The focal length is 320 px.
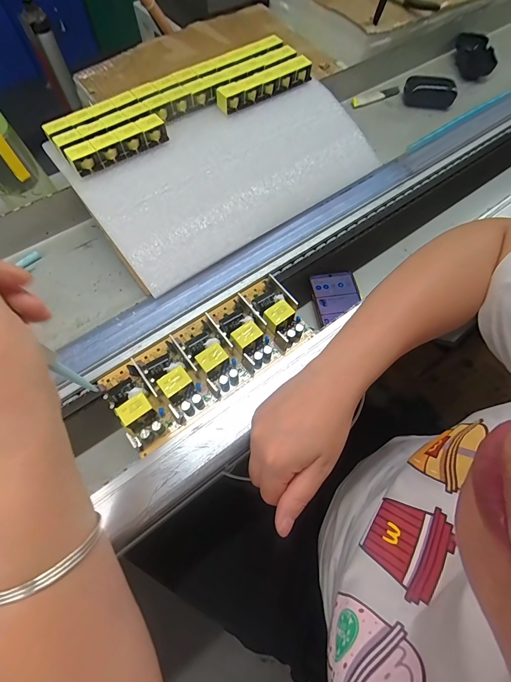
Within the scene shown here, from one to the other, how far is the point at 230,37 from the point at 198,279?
0.475 metres

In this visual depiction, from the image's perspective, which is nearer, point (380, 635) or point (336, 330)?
point (380, 635)

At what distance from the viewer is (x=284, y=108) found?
0.436 meters

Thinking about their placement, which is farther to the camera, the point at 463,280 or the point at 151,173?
the point at 151,173

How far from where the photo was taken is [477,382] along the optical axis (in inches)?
36.63

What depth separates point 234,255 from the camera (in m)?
0.383

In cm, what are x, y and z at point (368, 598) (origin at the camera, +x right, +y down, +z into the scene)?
(9.8, 22.4, 27.5)

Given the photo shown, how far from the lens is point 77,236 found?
39.9 cm

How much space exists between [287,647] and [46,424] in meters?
0.454

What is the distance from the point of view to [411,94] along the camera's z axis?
1.854ft

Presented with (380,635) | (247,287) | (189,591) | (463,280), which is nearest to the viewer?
(380,635)

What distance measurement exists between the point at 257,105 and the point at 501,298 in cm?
38.5

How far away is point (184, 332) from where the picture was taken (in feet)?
1.169

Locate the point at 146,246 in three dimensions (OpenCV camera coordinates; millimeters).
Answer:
(-121, -104, 350)

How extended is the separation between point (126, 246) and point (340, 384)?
0.268 m

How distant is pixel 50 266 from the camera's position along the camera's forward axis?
1.235 ft

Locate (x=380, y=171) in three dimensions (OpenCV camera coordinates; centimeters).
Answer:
(18.1, -24.6, 45.8)

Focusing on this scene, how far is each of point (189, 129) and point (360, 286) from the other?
0.333m

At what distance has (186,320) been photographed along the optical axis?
0.355 metres

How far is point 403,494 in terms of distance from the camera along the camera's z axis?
0.307m

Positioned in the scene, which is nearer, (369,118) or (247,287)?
(247,287)

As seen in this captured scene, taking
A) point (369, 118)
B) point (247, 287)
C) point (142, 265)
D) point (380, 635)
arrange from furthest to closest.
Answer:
point (369, 118) > point (247, 287) > point (142, 265) > point (380, 635)

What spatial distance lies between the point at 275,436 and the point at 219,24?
71.2 centimetres
